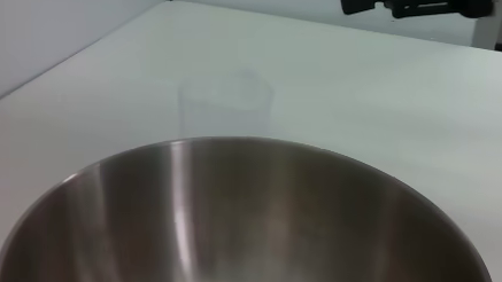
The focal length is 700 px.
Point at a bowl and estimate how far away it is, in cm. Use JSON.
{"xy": [161, 228], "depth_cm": 40.4}
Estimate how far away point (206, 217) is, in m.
0.415
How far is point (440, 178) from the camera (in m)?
0.562
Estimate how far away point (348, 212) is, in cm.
40.5
